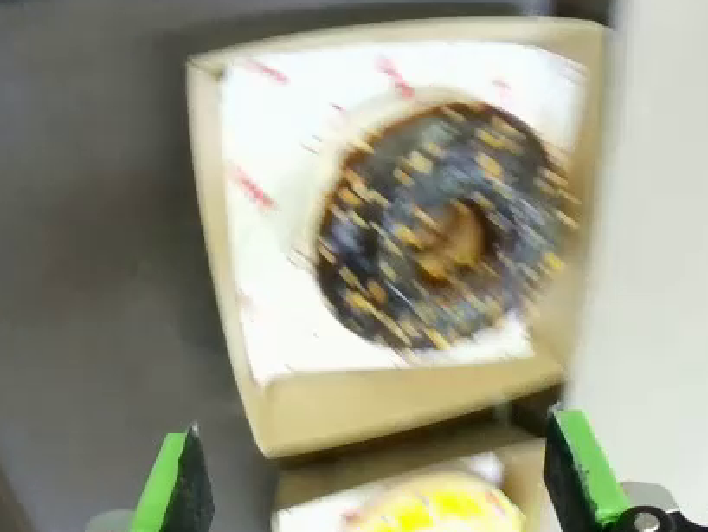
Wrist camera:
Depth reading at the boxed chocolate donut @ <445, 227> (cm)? 20.4
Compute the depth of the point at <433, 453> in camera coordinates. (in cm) 27.9
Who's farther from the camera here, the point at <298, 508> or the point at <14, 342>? point at <298, 508>
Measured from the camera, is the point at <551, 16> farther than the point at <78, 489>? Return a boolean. False
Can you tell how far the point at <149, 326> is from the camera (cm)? 23.7
